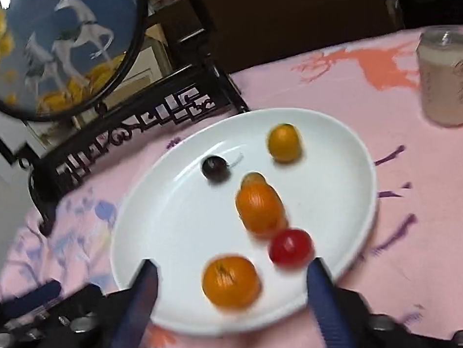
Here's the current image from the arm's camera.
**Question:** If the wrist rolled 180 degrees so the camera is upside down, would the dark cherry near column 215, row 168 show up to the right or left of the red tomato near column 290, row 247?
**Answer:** Right.

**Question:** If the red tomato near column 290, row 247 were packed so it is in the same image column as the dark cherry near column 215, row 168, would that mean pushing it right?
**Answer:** No.

